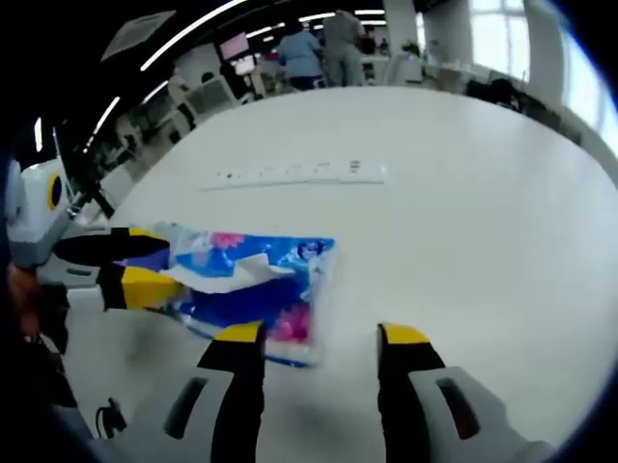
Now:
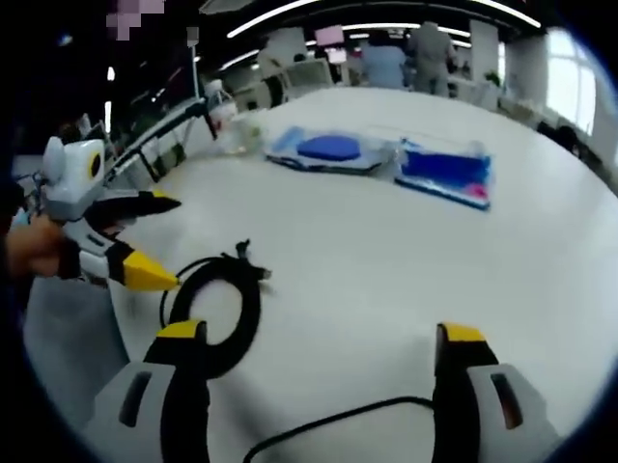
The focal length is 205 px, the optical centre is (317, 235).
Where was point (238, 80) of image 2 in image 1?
[158, 112]
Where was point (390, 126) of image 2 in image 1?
[227, 181]
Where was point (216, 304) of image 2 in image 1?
out of view
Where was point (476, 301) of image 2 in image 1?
out of view
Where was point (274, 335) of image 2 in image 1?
out of view
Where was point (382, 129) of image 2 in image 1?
[215, 192]
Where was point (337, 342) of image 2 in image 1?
out of view
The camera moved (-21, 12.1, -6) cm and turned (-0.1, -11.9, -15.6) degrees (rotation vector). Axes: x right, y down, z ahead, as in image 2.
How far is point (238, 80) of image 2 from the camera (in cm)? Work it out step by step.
In image 1: (158, 112)
Lens distortion: too large to triangulate
Estimated depth ≈ 346.4 cm
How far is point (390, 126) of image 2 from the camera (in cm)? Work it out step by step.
In image 1: (227, 181)
Lens distortion: too large to triangulate
Estimated depth ≈ 37.9 cm
